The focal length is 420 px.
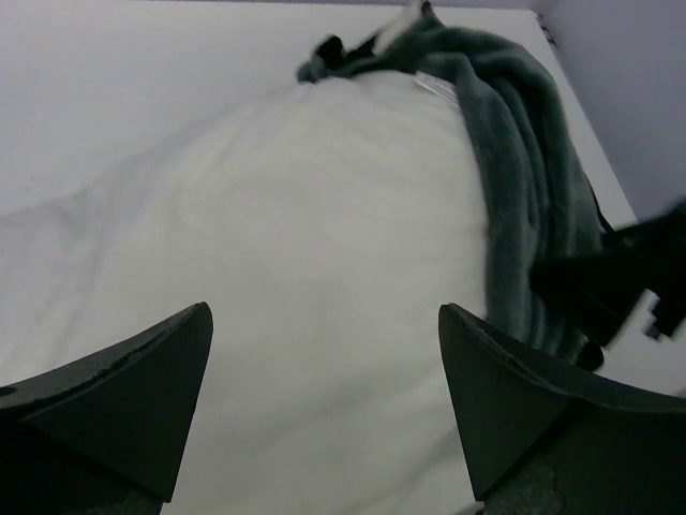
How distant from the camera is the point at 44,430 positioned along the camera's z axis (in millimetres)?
68

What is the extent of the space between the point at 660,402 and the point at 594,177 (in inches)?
29.45

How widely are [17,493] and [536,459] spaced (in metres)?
0.09

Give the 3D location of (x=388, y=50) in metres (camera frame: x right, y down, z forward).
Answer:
(0.044, -0.179, 0.364)

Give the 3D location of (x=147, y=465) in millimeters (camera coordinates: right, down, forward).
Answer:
(-46, 49, 103)

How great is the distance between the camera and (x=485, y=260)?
33.2 centimetres

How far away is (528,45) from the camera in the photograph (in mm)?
750

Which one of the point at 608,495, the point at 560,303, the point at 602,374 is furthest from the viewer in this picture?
the point at 602,374

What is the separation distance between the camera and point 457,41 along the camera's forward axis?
0.37 metres

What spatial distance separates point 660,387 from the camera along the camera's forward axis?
1.915 feet

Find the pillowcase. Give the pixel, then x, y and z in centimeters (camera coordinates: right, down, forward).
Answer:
(525, 182), at (14.9, -6.2, 33.7)

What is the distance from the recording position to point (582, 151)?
2.319 feet

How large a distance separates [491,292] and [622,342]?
1.289ft

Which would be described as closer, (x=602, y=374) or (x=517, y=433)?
(x=517, y=433)

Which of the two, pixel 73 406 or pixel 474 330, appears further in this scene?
pixel 474 330

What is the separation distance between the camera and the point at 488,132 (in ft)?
1.15

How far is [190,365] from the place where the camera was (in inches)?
5.18

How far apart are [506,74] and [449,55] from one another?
0.05 m
